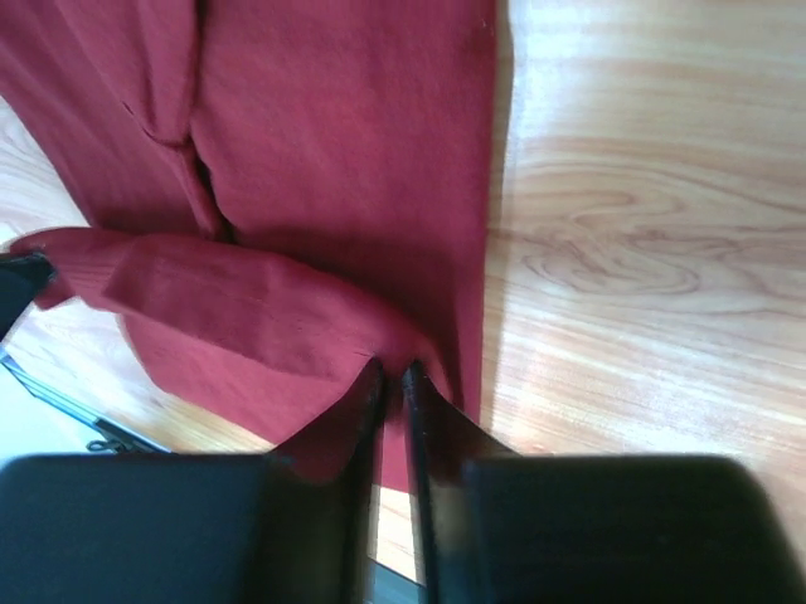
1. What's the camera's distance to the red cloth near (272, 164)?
156mm
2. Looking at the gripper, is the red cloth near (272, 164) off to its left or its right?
left
